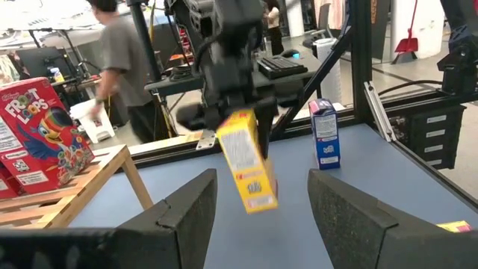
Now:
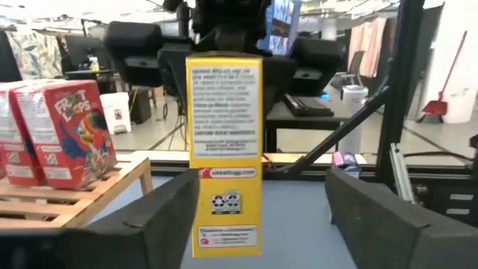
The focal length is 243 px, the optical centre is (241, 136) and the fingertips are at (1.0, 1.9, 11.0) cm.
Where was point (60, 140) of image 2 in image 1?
[22, 143]
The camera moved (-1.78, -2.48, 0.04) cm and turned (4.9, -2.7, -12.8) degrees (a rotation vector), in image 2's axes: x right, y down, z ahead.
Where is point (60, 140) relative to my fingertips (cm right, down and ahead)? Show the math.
Match in image 1: (22, 143)
Lens distortion: small, but the shift is too small to rely on once the turn is undone
Depth ≈ 26.4 cm
Right of the camera ≈ -20.0 cm
Down from the camera ≈ 0.5 cm
Offset = (right, down, depth) − fingertips = (-20.0, 0.5, 26.4) − (1.0, 1.9, 11.0) = (-21.0, -1.4, 15.4) cm
Between the fingers? no
